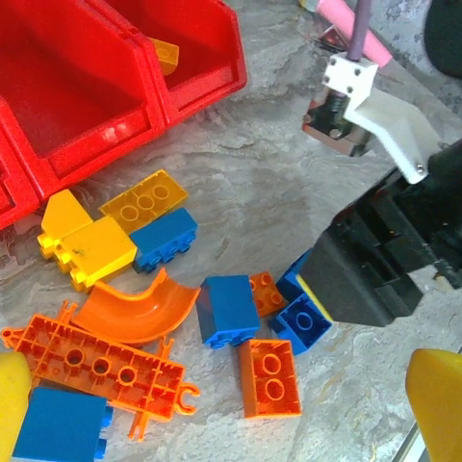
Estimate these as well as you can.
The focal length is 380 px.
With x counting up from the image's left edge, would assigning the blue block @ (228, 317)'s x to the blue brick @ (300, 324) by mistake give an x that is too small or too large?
Too small
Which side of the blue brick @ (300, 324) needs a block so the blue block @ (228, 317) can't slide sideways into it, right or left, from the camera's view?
Left
